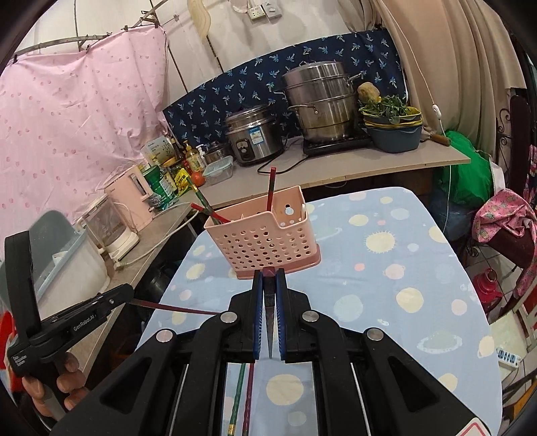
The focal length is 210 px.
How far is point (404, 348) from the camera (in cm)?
20.3
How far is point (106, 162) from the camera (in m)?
0.73
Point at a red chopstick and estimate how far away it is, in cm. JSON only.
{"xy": [273, 168], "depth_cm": 28.6}
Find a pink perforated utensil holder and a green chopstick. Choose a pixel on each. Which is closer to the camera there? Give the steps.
Pink perforated utensil holder: pixel (260, 238), depth: about 36.7 cm
Green chopstick: pixel (239, 385), depth: about 24.7 cm
Comparison: 24.7 < 36.7
Closer: green chopstick
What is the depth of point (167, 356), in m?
0.05
